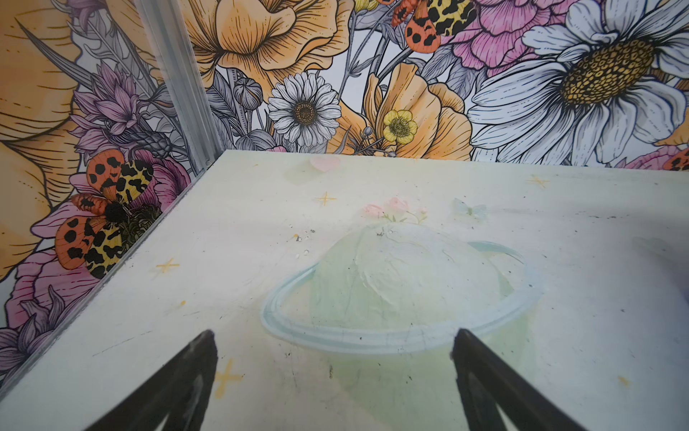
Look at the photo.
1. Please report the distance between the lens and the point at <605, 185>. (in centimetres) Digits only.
34.9
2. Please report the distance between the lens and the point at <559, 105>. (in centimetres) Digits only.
36.8
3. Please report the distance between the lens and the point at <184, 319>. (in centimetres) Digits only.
20.9
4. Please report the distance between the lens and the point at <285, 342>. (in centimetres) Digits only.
19.4
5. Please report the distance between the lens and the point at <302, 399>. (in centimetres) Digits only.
16.6
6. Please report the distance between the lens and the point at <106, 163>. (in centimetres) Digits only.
29.7
